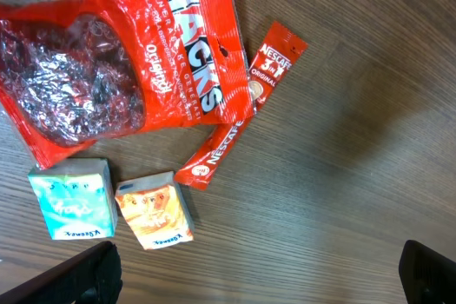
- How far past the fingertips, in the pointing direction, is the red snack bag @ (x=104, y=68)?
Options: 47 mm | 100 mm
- 100 mm
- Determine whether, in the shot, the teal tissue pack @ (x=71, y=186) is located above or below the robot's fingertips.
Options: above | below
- above
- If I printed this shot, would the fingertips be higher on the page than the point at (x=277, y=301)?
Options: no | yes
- yes
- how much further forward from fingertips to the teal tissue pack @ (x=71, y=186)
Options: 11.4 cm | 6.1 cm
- 11.4 cm
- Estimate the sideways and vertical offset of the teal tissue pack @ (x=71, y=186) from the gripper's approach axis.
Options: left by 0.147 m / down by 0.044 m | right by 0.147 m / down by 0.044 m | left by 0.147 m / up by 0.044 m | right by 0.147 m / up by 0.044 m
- left by 0.147 m / down by 0.044 m
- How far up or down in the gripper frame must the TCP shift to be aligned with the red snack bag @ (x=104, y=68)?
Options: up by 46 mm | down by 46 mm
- up by 46 mm
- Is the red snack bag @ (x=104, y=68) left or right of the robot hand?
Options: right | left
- left
